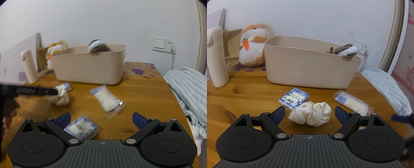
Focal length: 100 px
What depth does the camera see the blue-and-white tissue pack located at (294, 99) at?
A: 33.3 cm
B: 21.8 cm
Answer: B
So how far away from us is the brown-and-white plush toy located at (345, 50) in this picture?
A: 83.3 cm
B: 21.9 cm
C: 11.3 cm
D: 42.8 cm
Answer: B
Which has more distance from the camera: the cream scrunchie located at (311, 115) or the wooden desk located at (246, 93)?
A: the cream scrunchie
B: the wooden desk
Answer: B
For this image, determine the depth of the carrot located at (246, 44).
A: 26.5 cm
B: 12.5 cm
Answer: A
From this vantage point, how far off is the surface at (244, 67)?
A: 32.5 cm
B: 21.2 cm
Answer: A
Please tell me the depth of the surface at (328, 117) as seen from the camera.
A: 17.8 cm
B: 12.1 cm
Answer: A
